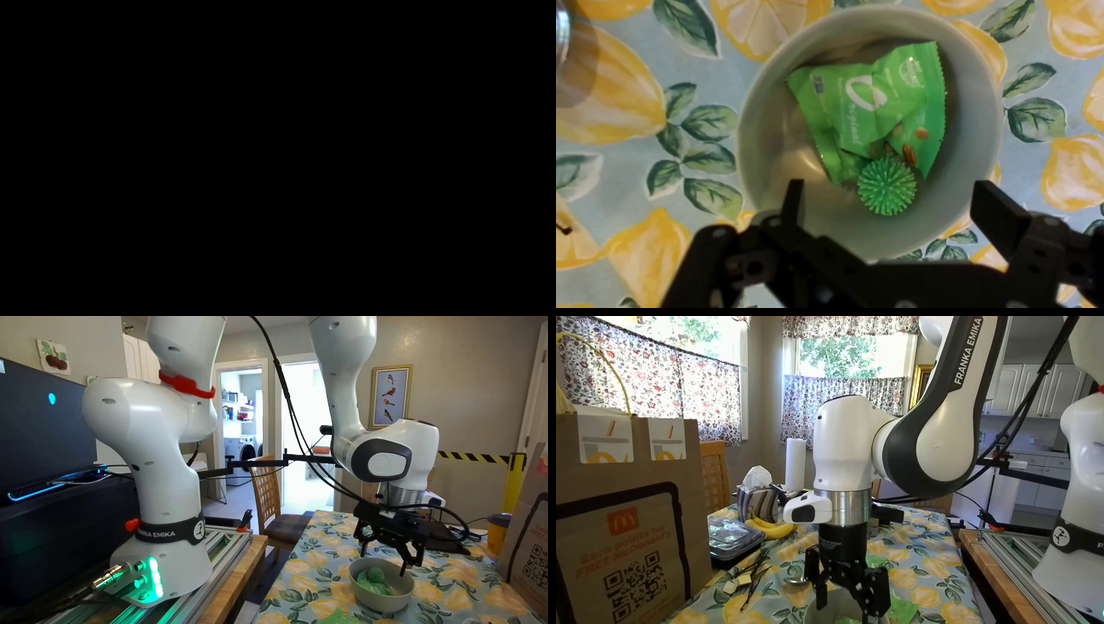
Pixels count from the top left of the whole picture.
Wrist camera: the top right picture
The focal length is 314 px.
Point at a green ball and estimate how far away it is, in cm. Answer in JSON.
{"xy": [887, 187], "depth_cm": 19.8}
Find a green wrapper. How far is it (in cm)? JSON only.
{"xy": [868, 103], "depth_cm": 18.3}
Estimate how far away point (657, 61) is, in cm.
19.5
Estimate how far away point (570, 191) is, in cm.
19.2
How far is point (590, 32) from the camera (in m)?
0.184
